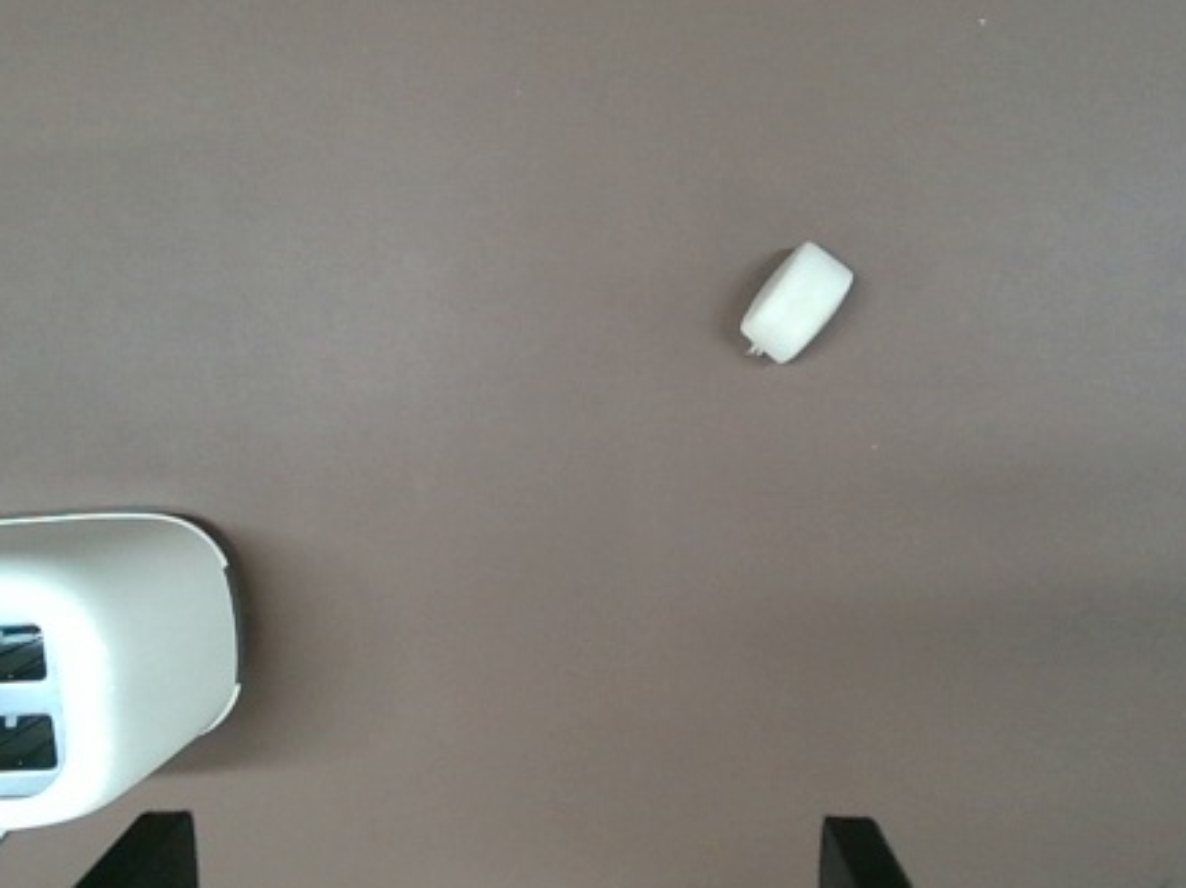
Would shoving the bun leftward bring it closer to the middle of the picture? yes
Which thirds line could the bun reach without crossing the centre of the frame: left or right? right
